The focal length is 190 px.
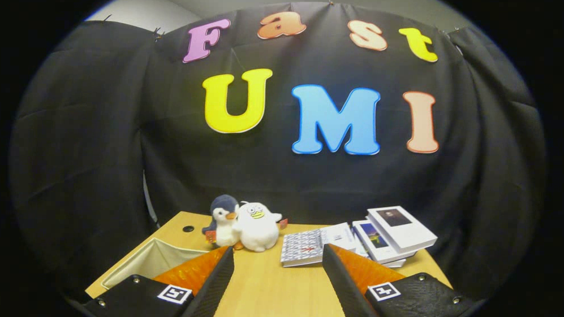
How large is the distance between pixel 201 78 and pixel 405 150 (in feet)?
3.212

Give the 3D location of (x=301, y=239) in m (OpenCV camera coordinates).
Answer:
(0.070, 0.326, 0.597)

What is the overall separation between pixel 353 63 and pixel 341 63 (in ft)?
0.176

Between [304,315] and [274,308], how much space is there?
8.4 cm

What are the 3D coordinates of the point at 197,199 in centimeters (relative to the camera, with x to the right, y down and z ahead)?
(-43.8, 23.4, 87.1)

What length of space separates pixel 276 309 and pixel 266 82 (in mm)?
897

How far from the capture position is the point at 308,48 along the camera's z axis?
25.77 inches

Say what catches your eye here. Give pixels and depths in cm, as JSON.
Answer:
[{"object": "patterned white-and-grey book", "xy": [302, 247], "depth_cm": 54.4}, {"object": "light wooden tabletop", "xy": [272, 311], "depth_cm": 31.7}, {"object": "yellow beak", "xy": [258, 216], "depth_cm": 60.9}]

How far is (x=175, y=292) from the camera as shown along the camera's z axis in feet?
0.181

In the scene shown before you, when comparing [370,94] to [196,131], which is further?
[196,131]

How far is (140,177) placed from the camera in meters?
0.830

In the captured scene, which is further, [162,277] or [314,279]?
[314,279]

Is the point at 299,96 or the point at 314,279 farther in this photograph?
the point at 299,96

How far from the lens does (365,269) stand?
0.090 m

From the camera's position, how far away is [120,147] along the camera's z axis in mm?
685

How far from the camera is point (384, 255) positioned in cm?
40.5

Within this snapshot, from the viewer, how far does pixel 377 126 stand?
0.663 m

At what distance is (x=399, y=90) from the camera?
0.617m
